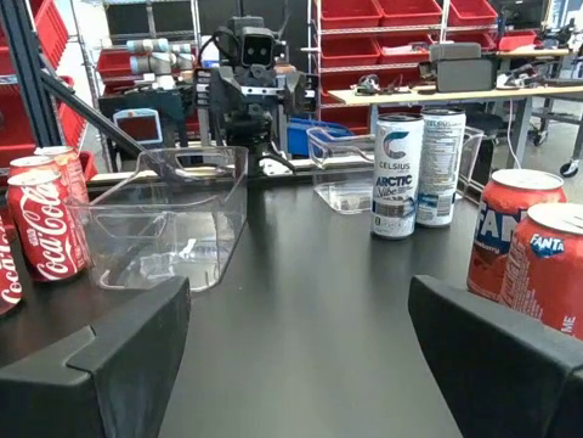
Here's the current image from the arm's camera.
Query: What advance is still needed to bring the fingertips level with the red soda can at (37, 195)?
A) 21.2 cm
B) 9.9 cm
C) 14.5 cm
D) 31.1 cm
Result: D
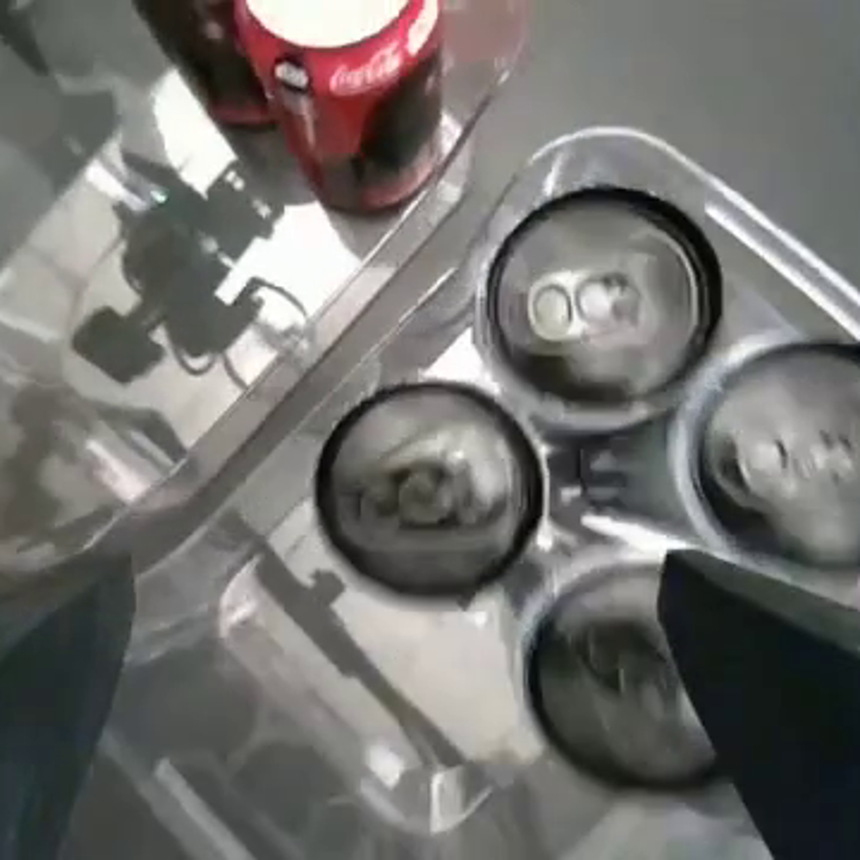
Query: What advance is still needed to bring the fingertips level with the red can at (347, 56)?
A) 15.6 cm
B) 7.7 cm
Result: A
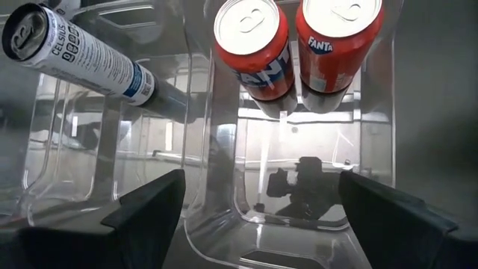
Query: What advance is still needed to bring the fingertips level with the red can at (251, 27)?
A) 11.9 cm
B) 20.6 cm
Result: A
